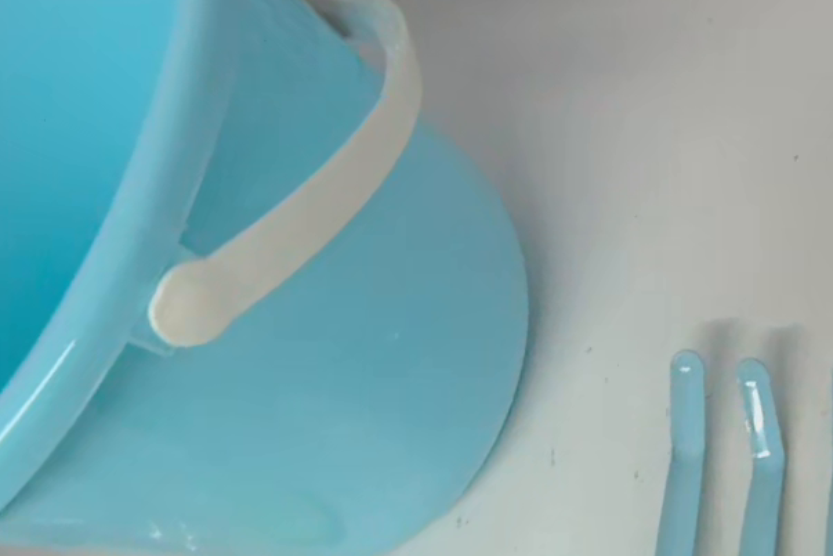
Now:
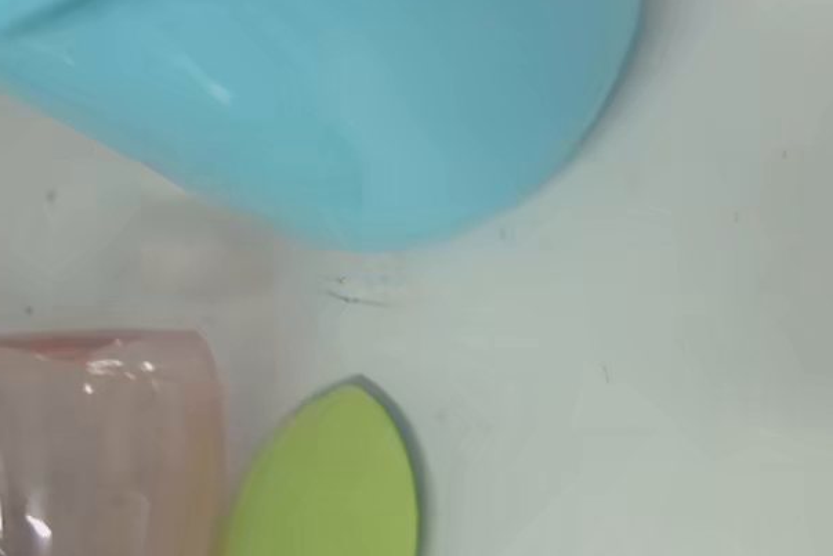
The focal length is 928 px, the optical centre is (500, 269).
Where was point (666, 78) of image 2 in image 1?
[565, 361]
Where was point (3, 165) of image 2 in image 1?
hidden
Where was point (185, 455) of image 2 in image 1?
out of view
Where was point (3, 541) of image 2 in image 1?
out of view
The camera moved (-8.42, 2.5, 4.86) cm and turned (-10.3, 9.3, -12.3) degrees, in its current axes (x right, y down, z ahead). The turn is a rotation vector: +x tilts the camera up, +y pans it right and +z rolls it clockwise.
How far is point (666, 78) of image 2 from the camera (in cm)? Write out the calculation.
Match in image 1: (565, 361)
Lens distortion: small, but non-square pixels can throw off triangulation
Estimated depth ~ 29.3 cm
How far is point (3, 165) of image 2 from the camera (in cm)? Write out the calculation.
Match in image 1: hidden, so can't triangulate
Estimated depth ~ 38.9 cm
